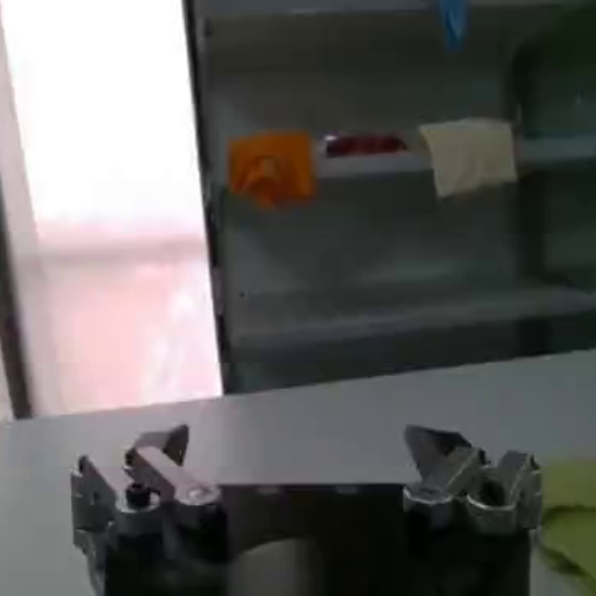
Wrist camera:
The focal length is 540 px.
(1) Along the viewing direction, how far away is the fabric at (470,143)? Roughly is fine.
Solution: 117 cm
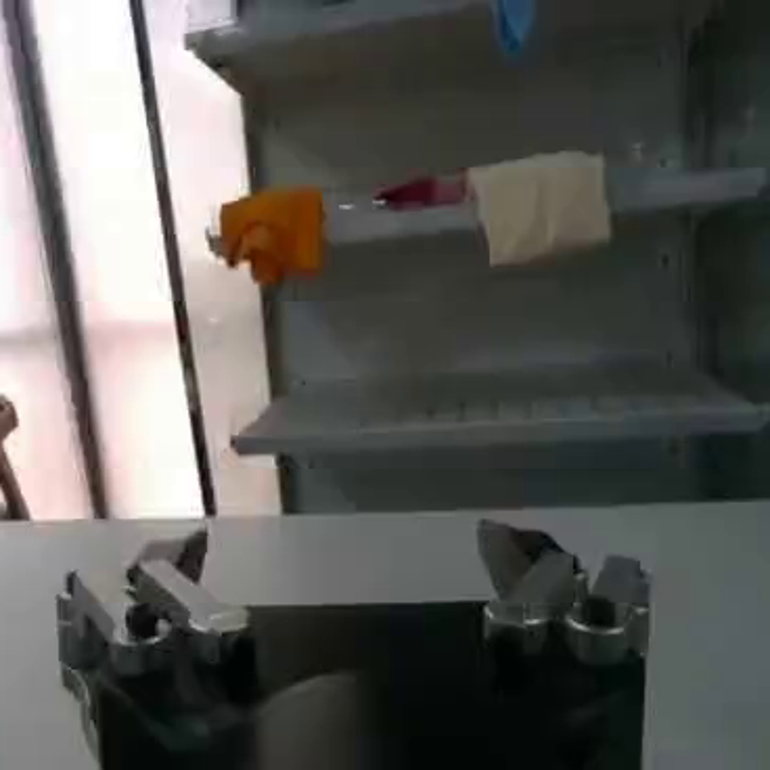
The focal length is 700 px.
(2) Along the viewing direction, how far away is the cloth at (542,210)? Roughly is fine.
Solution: 108 cm
